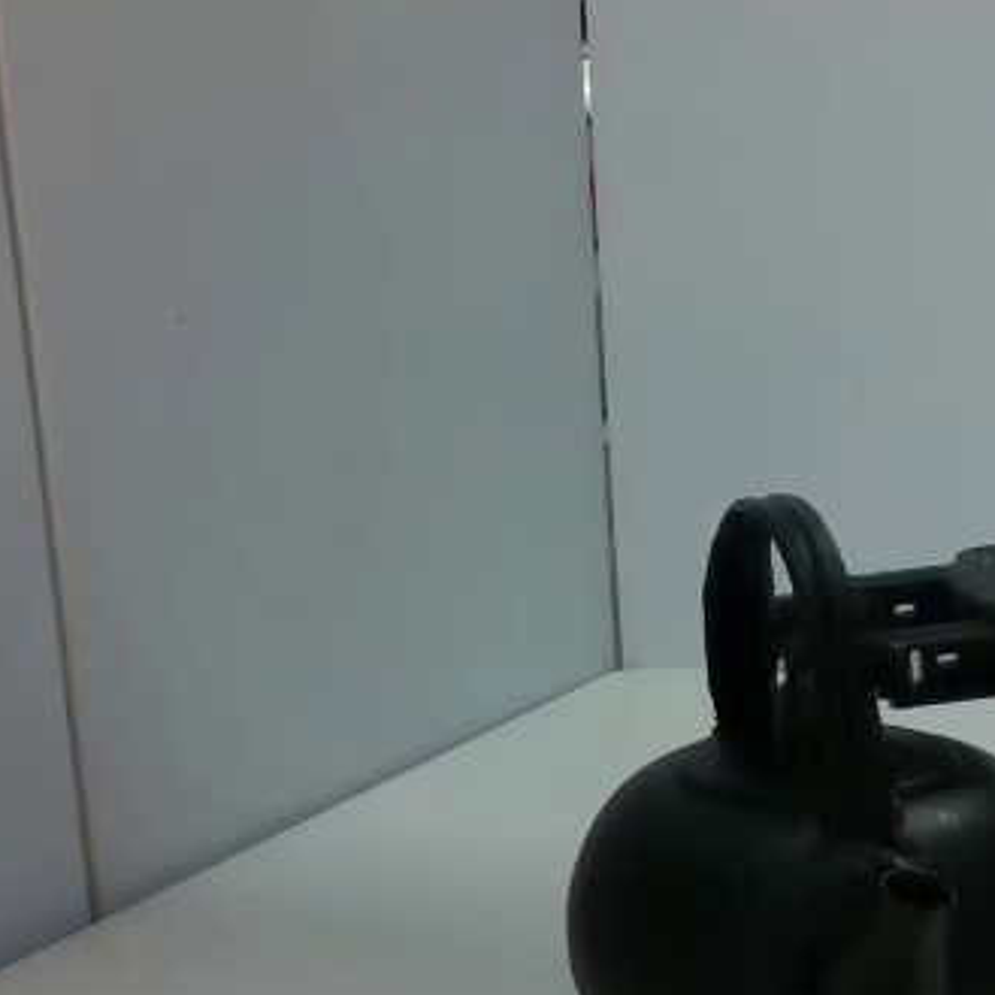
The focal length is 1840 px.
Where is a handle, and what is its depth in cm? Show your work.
Location: (815, 727)
Edges: (756, 500), (811, 792)
Size in pixels = sqrt((811 - 756)^2 + (792 - 500)^2) = 297 px
Real size ≈ 7.4 cm
Depth = focal length * real size / size in pixels = 1840 * 7.4 / 297 = 45.8 cm
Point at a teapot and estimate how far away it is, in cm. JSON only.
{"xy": [836, 936], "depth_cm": 42.3}
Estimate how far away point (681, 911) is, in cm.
44.2
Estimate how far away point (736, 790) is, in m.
0.451
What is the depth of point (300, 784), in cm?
77.4
